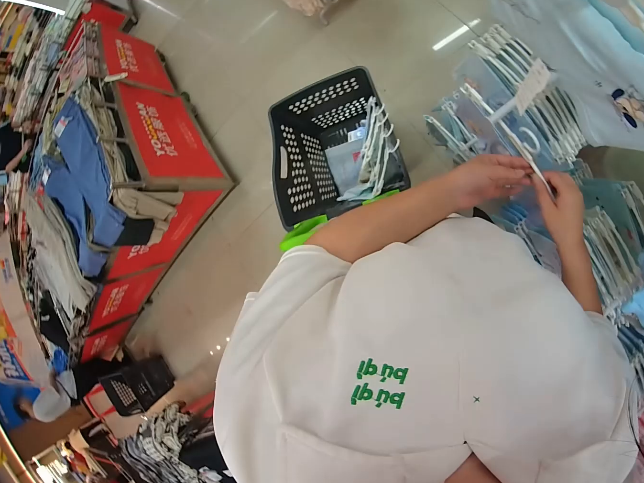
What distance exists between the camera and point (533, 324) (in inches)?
6.63

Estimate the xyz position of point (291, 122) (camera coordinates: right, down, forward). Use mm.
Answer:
(-130, -456, 1069)

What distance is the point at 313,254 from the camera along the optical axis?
1.140ft

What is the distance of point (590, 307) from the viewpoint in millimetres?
281

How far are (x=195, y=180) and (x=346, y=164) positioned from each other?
0.746m

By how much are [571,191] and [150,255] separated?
1.835 metres

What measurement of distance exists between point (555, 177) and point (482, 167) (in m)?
0.115

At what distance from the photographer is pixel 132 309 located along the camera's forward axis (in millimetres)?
2032

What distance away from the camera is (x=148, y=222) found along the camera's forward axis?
1.047 m

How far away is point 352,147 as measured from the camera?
54.44 inches

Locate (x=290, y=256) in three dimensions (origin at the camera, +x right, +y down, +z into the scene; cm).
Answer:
(-3.8, 1.9, 35.5)

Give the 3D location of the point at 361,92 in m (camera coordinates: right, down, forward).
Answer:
(0.140, -0.587, 1.049)

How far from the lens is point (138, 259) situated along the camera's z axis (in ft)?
4.873

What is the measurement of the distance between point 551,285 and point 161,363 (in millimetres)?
3187

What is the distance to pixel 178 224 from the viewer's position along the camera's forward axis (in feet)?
4.944

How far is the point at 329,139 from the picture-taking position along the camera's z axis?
4.463ft

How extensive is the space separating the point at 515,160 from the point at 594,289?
236mm

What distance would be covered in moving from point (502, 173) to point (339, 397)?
345mm
